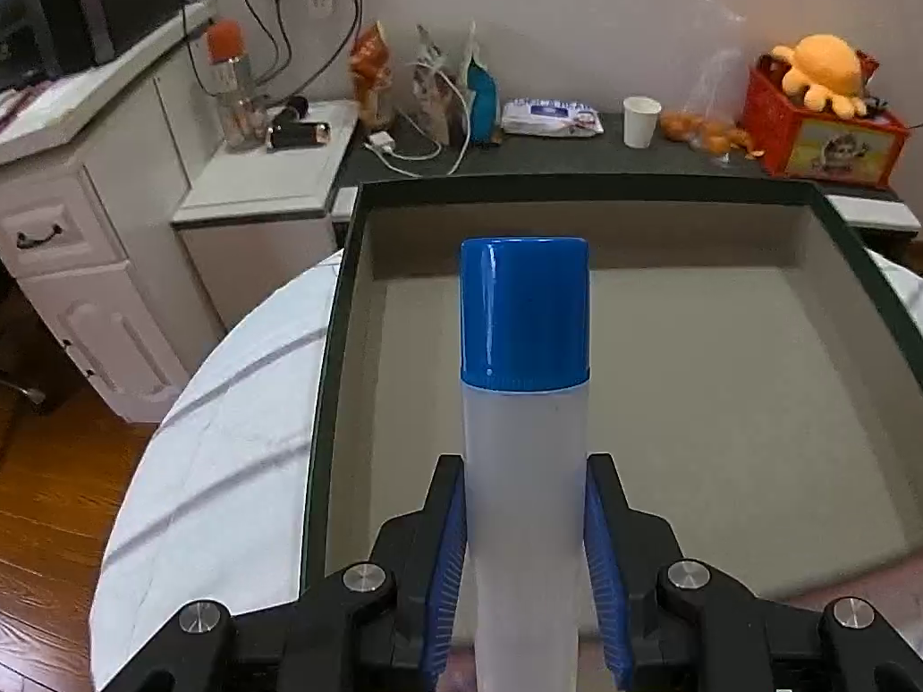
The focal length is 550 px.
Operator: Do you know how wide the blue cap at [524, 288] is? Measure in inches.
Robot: 0.9 inches
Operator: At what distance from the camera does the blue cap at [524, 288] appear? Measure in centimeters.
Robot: 9.9 centimeters
